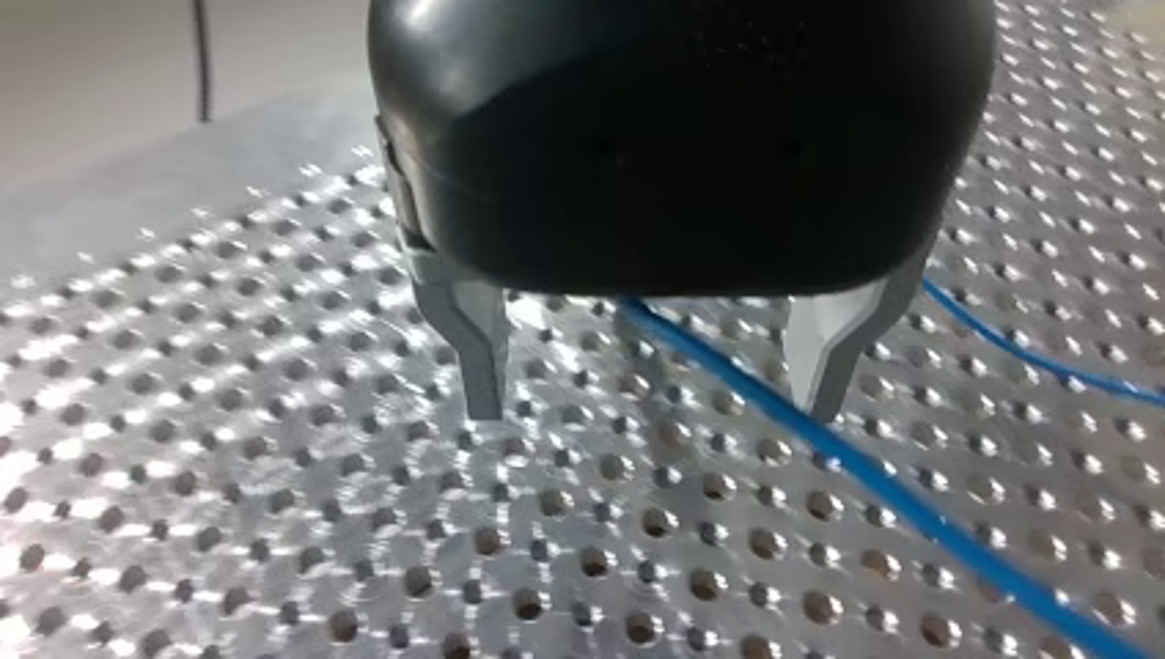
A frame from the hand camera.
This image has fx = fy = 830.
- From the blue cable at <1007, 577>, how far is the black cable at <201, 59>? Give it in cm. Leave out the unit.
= 36
